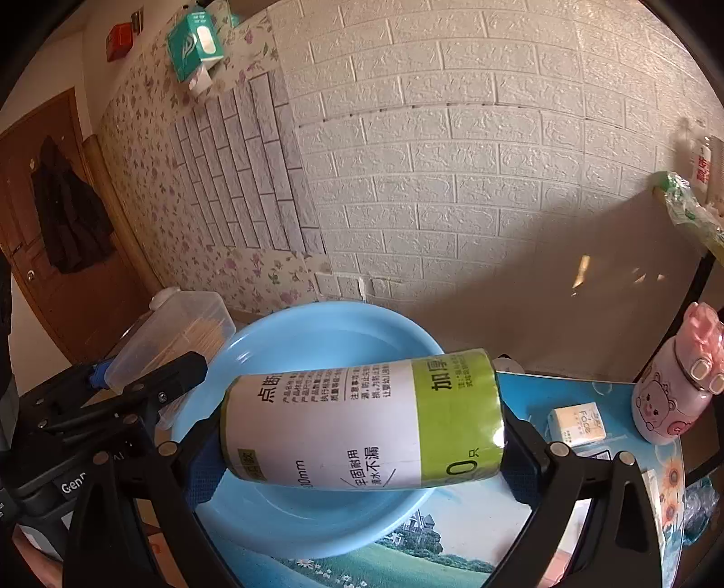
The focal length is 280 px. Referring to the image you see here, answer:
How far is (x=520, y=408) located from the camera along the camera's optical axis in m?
0.261

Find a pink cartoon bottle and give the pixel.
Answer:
[674,389]

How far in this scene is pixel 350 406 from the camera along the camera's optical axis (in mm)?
80

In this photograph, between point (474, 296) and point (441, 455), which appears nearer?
point (441, 455)

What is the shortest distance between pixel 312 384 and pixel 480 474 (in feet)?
0.211

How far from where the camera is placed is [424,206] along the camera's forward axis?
24.33 inches

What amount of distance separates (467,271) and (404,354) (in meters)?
0.500

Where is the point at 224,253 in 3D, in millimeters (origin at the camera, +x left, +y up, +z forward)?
(599, 251, 1078)

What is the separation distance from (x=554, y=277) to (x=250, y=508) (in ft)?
2.432

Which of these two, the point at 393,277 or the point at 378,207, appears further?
the point at 393,277

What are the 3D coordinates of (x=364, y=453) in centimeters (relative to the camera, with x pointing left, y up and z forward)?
(-0.1, -4.2, 7.4)

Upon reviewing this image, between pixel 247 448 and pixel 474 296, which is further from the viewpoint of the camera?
pixel 474 296

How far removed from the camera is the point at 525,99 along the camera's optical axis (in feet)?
1.153

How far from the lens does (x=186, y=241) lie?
1162 mm

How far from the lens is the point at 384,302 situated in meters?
0.881

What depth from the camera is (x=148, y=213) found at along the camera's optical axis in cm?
116.3

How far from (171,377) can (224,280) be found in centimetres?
126.0

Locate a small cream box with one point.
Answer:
(579, 421)

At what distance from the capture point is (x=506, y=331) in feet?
2.444
